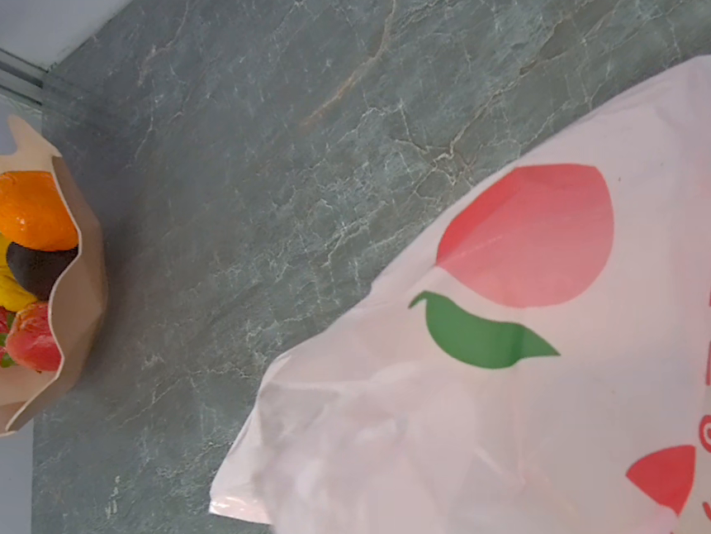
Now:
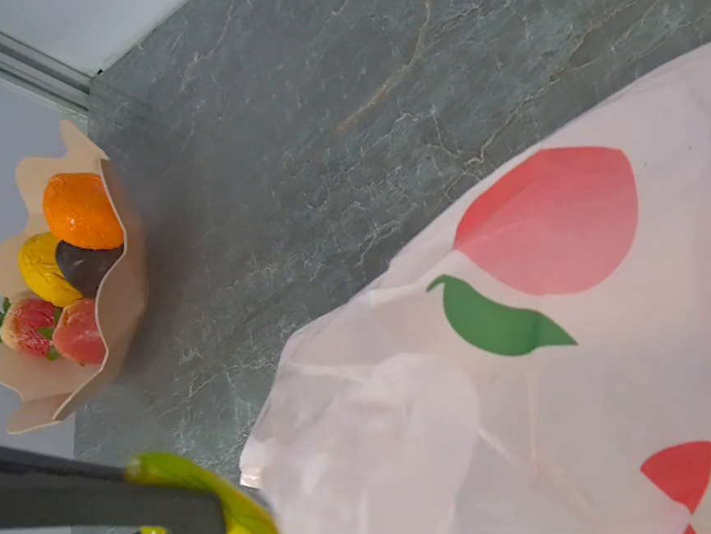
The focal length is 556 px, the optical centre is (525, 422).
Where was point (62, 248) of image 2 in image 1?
[13, 249]
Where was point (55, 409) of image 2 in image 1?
[9, 418]
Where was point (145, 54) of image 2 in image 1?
[101, 46]
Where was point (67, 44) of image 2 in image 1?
[17, 36]
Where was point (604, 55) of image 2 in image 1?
[575, 48]
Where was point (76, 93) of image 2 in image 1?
[29, 87]
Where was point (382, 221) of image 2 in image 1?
[350, 219]
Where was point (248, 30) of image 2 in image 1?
[207, 21]
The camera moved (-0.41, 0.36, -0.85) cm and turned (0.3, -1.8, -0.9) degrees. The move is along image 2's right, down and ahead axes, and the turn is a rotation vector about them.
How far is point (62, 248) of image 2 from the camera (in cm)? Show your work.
In image 1: (13, 249)
Lens distortion: small, but non-square pixels can throw off triangulation
Depth: about 48.9 cm
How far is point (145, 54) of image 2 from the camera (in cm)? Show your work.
In image 1: (101, 46)
Lens distortion: small, but non-square pixels can throw off triangulation
Depth: about 54.6 cm
